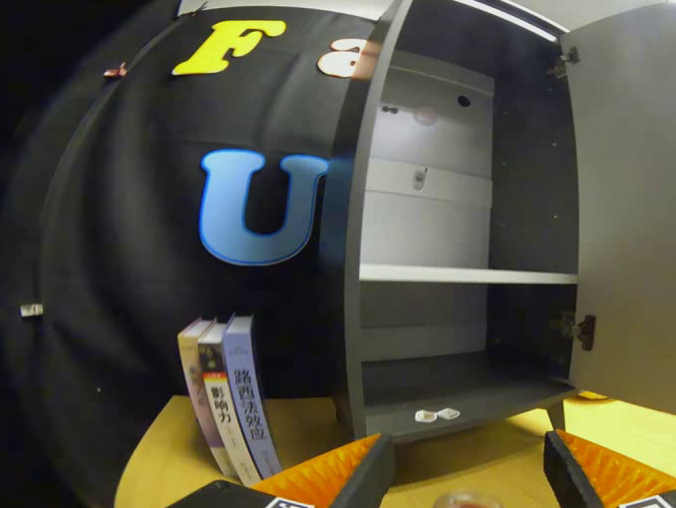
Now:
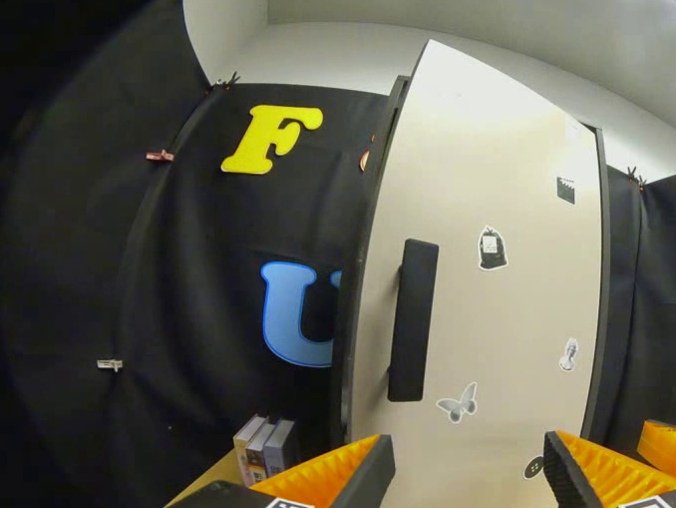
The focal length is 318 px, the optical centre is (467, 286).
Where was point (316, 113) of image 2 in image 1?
[279, 24]
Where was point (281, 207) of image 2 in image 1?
[231, 99]
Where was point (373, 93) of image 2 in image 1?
[336, 12]
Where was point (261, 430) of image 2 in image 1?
[213, 327]
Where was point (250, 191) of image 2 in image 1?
[200, 88]
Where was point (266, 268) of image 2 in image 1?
[208, 158]
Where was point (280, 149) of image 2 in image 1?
[238, 51]
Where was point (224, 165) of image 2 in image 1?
[177, 69]
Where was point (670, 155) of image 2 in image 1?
hidden
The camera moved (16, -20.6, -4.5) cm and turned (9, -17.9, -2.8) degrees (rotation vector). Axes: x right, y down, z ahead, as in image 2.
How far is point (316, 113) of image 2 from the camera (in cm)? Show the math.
Same point in image 1: (279, 24)
Lens distortion: too large to triangulate
Depth ≈ 85.9 cm
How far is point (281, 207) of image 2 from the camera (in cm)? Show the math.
Same point in image 1: (231, 99)
Lens distortion: too large to triangulate
Depth ≈ 78.8 cm
